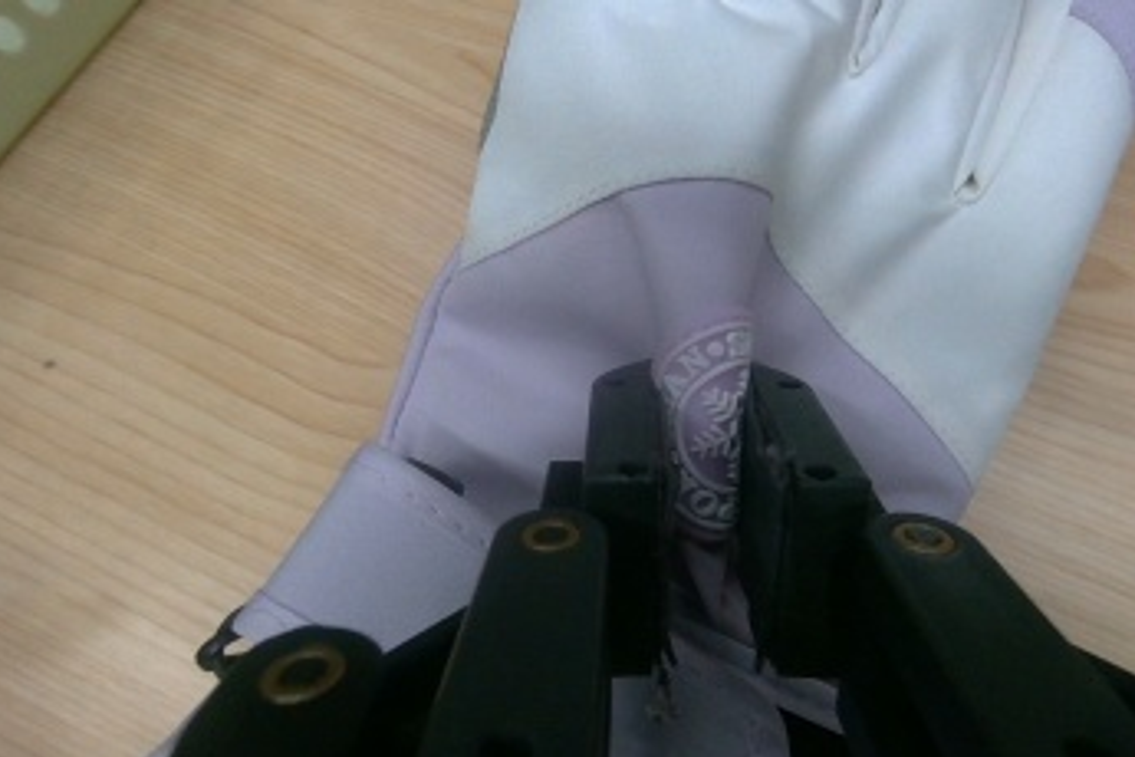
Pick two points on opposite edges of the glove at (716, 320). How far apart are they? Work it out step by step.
Real size ~ 9.4 cm
Endpoints: (471, 208), (991, 447)
Apparent size = sqrt((991 - 471)**2 + (447 - 208)**2) = 572 px
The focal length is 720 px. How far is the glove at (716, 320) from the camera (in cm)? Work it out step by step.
Distance from the camera = focal length * real size / apparent size = 720 * 9.4 / 572 = 11.8 cm
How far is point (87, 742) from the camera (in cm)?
15.6
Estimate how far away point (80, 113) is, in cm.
21.4
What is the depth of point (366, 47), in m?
0.215
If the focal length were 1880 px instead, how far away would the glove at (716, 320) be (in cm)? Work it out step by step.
Distance from the camera = focal length * real size / apparent size = 1880 * 9.4 / 572 = 30.9 cm
